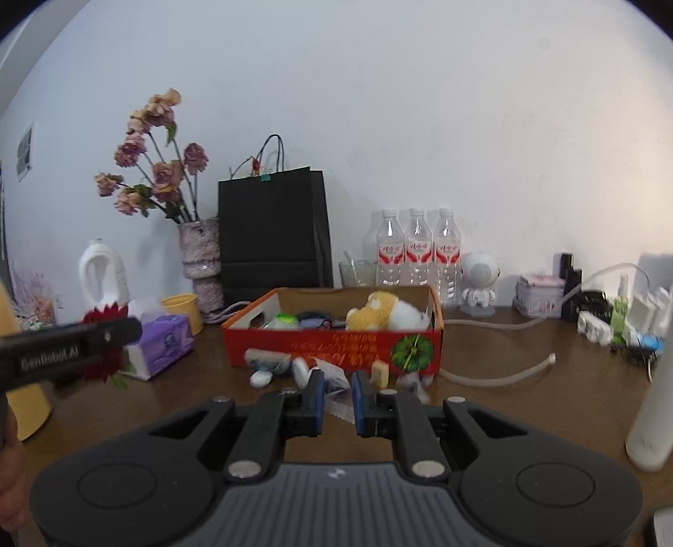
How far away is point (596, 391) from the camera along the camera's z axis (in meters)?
0.318

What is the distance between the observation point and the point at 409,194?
0.680m

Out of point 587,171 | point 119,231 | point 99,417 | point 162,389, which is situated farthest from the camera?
point 119,231

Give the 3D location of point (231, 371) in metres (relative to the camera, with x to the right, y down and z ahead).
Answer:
(-0.172, 0.109, 0.474)

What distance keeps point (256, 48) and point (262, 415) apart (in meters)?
0.956

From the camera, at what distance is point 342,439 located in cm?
32.0

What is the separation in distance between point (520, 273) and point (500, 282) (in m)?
0.057

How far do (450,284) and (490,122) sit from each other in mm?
402

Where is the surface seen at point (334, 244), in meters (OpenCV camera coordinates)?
(-0.012, -0.145, 0.764)

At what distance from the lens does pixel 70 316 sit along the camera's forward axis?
120.5cm

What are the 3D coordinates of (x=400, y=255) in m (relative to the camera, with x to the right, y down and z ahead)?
(0.135, -0.107, 0.676)

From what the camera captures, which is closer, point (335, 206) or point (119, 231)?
point (335, 206)

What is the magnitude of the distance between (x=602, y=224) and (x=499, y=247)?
1.017ft

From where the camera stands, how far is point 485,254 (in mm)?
636

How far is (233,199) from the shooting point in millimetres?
682

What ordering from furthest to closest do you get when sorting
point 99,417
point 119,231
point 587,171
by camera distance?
point 119,231 > point 587,171 > point 99,417

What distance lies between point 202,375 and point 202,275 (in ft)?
1.198

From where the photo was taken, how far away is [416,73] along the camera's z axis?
1.896 ft

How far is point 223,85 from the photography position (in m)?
0.695

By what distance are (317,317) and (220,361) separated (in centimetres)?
22.2

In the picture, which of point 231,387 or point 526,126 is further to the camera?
point 526,126

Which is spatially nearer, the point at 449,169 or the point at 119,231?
the point at 449,169

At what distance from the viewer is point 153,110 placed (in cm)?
44.8
